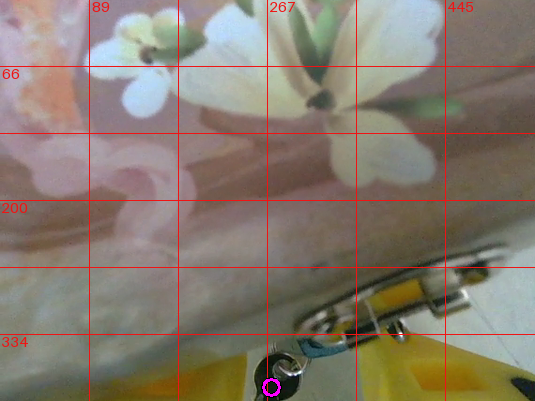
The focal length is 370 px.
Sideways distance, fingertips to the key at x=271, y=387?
Left 0.9 cm.
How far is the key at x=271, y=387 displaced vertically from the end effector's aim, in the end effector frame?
Down 2.1 cm.
